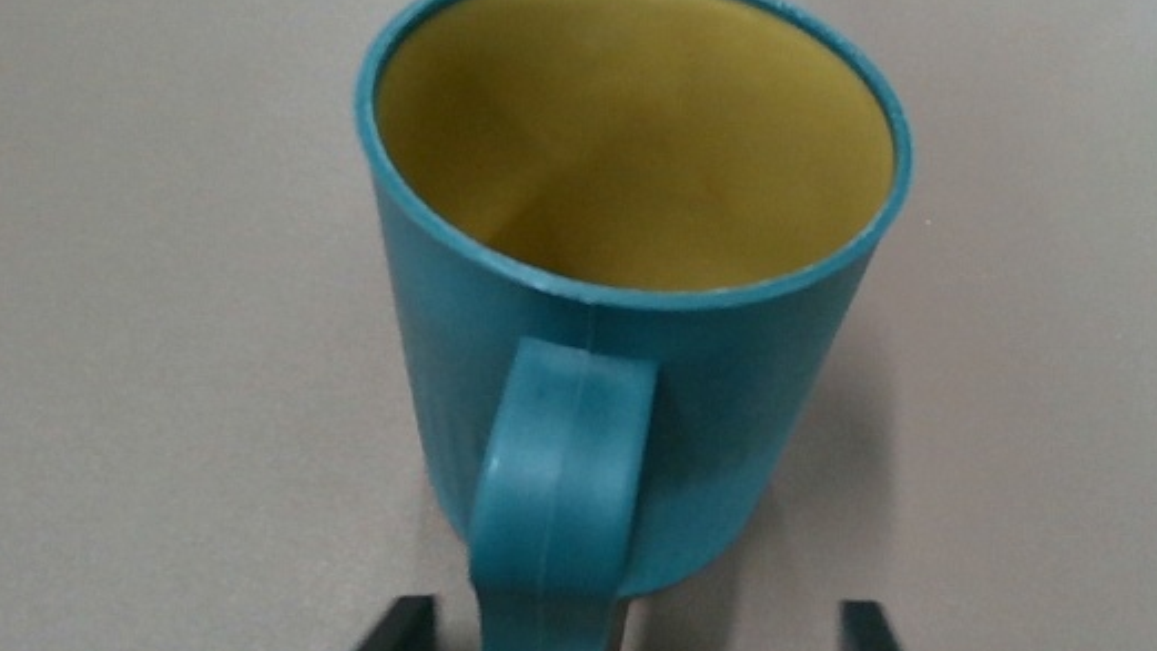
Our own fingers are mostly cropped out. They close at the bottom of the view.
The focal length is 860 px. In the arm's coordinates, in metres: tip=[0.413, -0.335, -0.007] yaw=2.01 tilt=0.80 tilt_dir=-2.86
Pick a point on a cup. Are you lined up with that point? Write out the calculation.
Cup: pixel (636, 261)
Going straight down, the gripper lands at: (640, 633)
Offset right in the image: about -0.004 m
Offset up in the image: about 0.080 m
Image right, in the arm's axes = (cos(yaw), sin(yaw)) = (cos(2.01), sin(2.01)) = (-0.425, 0.905)
Image up, in the arm's axes = (-sin(yaw), cos(yaw)) = (-0.905, -0.425)
Move = offset right * image right + offset up * image up = -0.004 * (-0.425, 0.905) + 0.080 * (-0.905, -0.425) = (-0.071, -0.038) m
New position = tip + move = (0.413, -0.335) + (-0.071, -0.038) = (0.342, -0.373) m
Length of the move = sqrt((-0.071)^2 + (-0.038)^2) = 0.081 m
Lined up (within 0.02 m)? 0.081 >= 0.02, so no
